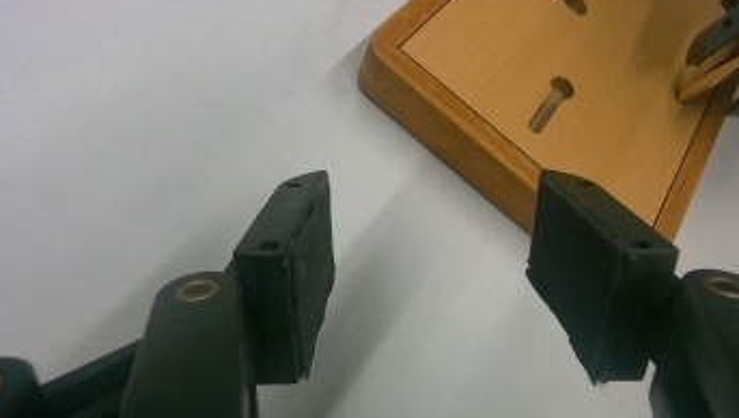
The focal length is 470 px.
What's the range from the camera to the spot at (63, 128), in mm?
~136 mm
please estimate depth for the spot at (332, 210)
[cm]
~14.8 cm
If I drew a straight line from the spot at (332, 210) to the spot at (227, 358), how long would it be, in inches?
~3.5 in
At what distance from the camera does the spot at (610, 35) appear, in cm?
~18.5 cm
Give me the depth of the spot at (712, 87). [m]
~0.174 m
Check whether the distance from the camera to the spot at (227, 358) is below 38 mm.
nope
